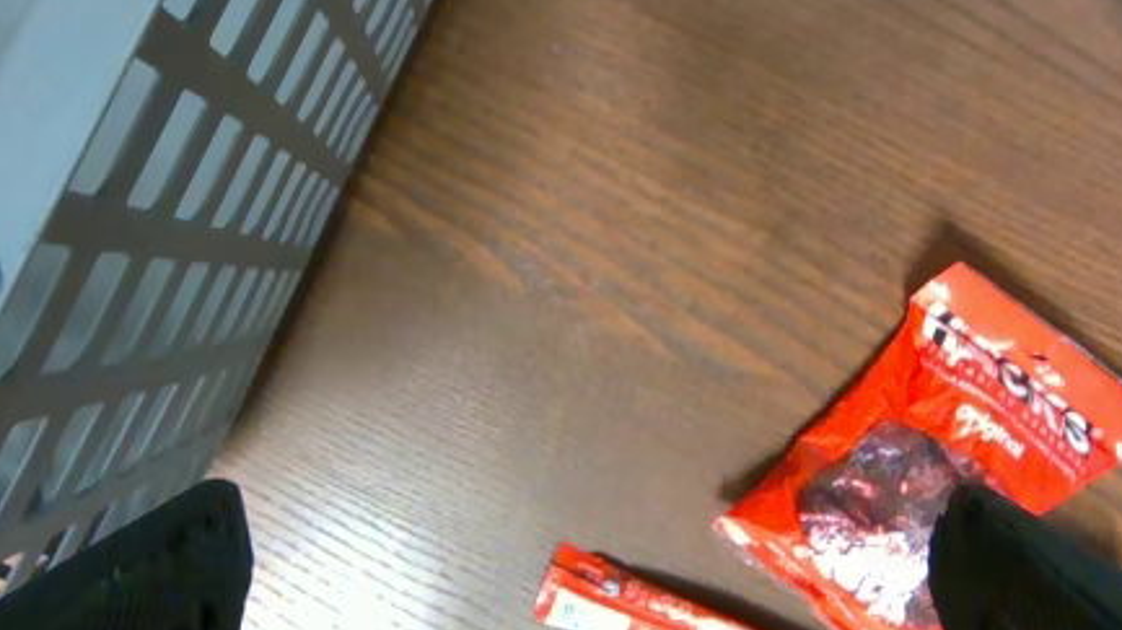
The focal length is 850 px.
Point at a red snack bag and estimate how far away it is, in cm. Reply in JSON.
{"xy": [983, 403], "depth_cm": 34.8}
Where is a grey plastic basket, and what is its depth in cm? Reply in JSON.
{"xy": [91, 58], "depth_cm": 11.9}
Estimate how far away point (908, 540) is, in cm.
34.2
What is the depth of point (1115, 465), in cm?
35.5
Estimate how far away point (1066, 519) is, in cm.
37.5
